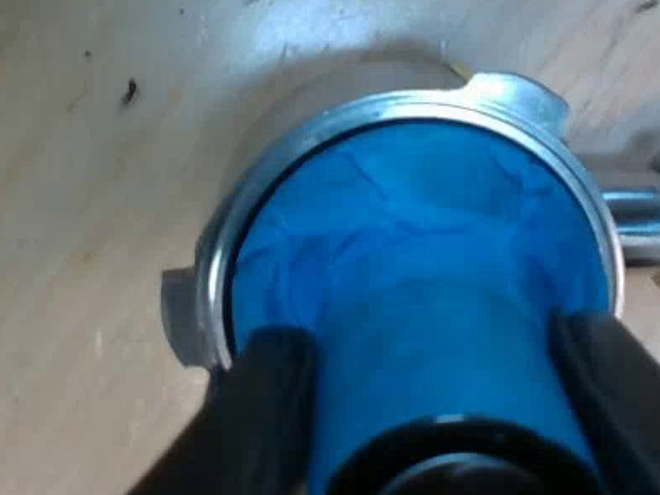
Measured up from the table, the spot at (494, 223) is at 5 centimetres.
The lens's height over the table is 17 centimetres.
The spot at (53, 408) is 0 centimetres above the table.
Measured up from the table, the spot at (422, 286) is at 7 centimetres.
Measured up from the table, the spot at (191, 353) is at 3 centimetres.
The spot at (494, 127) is 4 centimetres above the table.
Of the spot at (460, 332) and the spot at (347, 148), the spot at (460, 332) is higher.
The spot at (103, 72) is 0 centimetres above the table.
